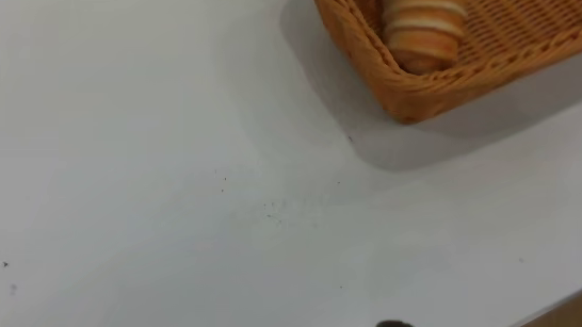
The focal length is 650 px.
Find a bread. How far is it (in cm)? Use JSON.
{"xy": [420, 10], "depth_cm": 48.8}
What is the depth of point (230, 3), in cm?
58.2
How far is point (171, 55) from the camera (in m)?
0.56
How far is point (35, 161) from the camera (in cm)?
51.1
